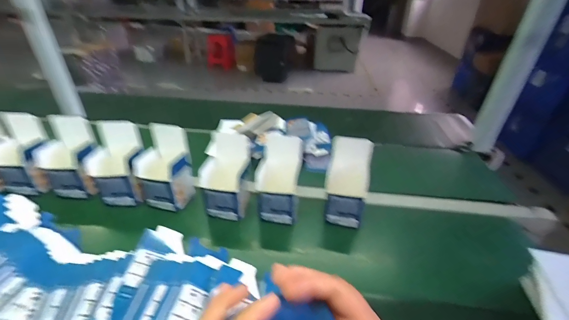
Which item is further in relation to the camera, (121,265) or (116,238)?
(116,238)

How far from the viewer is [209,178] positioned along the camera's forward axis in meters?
0.619

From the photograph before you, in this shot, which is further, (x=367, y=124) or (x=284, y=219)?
(x=367, y=124)

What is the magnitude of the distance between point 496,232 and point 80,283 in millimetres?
852

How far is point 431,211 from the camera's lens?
692 mm

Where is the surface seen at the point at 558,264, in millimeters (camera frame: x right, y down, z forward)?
(456, 174, 462)

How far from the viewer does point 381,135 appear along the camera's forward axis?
1.125 m

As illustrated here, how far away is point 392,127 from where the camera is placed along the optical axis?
105.2cm

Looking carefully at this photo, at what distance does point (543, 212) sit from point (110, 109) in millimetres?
1454

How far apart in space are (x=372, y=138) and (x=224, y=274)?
0.907 m

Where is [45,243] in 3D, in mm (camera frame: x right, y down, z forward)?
(-375, 131, 435)

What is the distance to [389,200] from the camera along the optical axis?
728 mm

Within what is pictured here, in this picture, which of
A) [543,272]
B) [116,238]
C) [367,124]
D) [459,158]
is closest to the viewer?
[543,272]

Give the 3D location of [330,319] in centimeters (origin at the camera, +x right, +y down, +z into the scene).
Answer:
(3.8, 13.1, 22.9)

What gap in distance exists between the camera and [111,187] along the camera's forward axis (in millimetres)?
637

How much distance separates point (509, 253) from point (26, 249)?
977mm

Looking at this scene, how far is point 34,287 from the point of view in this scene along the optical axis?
39.0 centimetres

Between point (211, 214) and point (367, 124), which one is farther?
point (367, 124)

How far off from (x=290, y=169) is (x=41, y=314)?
17.64 inches

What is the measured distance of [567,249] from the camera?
1.454 m

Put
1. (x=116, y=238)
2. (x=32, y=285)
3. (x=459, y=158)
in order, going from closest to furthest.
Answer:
(x=32, y=285) < (x=116, y=238) < (x=459, y=158)

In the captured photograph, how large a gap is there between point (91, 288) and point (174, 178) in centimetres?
28.5

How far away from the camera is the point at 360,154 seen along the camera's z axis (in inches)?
23.65
